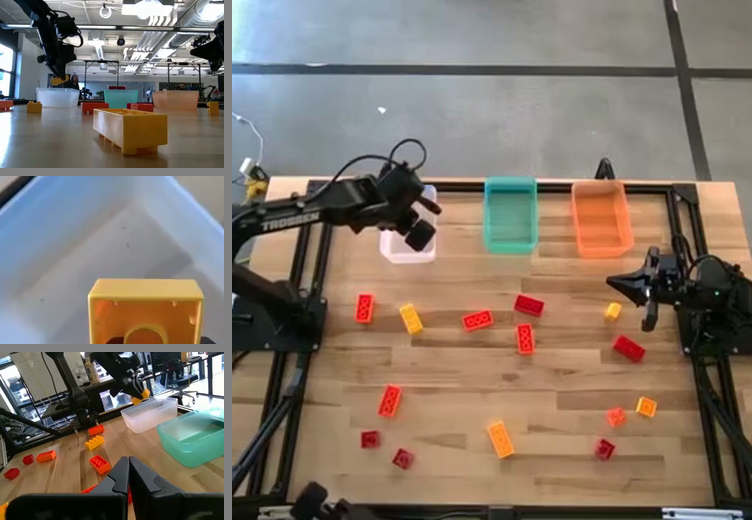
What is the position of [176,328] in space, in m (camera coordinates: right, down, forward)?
(0.018, 0.019, 0.091)

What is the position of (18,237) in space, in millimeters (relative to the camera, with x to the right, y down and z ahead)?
(-53, -12, 197)

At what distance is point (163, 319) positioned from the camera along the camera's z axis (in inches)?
3.59

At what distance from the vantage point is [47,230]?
213mm

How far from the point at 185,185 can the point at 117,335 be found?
0.517 ft

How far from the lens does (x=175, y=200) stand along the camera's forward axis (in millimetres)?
175

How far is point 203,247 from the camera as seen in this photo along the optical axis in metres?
0.209

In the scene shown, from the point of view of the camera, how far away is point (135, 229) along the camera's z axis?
225 mm

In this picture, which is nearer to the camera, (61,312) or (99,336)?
(99,336)

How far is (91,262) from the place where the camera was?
22.6 cm

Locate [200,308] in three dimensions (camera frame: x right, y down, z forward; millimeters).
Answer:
(24, 13, 89)

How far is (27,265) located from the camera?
0.225m

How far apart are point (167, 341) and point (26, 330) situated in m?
0.154

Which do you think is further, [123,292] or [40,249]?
[40,249]

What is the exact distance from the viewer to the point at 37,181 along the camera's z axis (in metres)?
0.173

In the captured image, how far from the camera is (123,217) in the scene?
22.9 centimetres

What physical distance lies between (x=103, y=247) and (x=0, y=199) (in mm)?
80

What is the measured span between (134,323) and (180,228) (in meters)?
0.135

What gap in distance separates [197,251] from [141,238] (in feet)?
0.125

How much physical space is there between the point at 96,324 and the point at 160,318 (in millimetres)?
18

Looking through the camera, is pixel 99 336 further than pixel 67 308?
No
